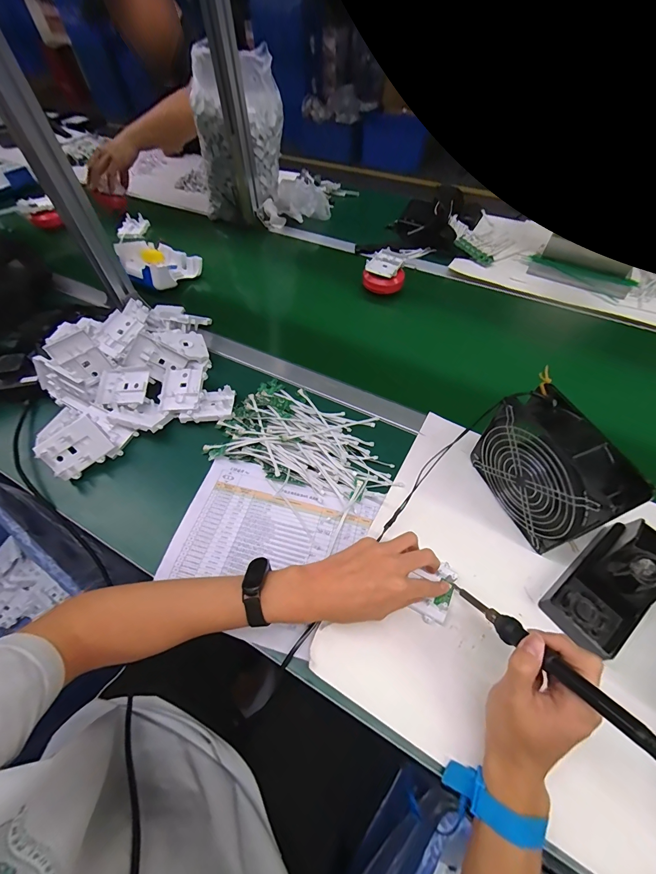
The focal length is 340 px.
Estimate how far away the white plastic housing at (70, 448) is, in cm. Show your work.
Endpoints: (64, 407), (114, 457)
True span ~ 9.7 cm
Span in the image = sqrt((114 - 64)**2 + (457 - 407)**2) = 71 px
Depth = focal length * true span / span in the image = 340 * 9.7 / 71 = 46.5 cm
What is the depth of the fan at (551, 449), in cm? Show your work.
Endpoints: (501, 400), (599, 527)
True span ~ 19.1 cm
Span in the image = sqrt((599 - 501)**2 + (527 - 400)**2) = 160 px
Depth = focal length * true span / span in the image = 340 * 19.1 / 160 = 40.6 cm
